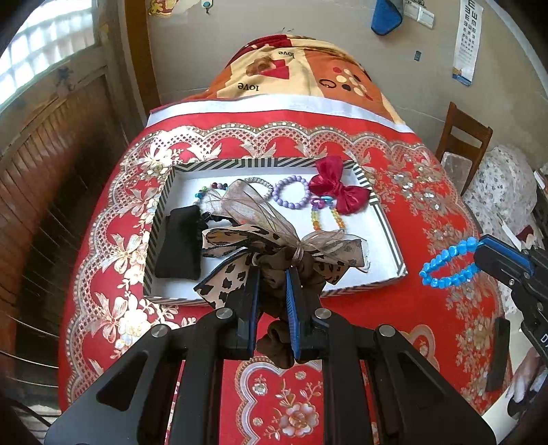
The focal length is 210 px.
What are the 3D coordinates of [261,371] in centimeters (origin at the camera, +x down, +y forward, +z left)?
(16.4, 19.4, 1.1)

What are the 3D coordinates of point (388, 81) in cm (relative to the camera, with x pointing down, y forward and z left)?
(-56.8, 60.0, -46.5)

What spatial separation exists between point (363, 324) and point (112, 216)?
0.428 m

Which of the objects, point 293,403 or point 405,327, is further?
point 405,327

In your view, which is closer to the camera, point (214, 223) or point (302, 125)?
point (214, 223)

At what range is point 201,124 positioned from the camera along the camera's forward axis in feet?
1.316

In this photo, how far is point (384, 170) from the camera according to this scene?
40.6 centimetres

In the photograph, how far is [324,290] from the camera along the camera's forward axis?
0.705 ft

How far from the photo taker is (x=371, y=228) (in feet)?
1.020

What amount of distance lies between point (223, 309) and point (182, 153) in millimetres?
386

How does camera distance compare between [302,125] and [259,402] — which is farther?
[302,125]

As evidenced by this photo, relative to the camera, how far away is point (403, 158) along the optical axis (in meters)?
0.432

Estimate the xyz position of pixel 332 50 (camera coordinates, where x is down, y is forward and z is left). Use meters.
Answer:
(-0.581, 0.506, -0.206)

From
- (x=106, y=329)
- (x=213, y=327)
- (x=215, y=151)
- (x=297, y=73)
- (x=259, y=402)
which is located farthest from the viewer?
(x=297, y=73)

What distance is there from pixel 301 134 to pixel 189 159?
0.233 metres

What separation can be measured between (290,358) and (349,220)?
0.820ft

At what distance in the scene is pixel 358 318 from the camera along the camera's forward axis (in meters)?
0.231

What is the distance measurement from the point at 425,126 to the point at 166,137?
3.564 ft

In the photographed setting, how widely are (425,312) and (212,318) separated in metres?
0.311

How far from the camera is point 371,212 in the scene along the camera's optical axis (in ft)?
1.036

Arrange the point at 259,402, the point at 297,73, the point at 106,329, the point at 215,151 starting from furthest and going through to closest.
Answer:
the point at 297,73
the point at 215,151
the point at 106,329
the point at 259,402

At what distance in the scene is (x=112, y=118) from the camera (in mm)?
446

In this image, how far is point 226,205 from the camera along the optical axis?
0.133 meters
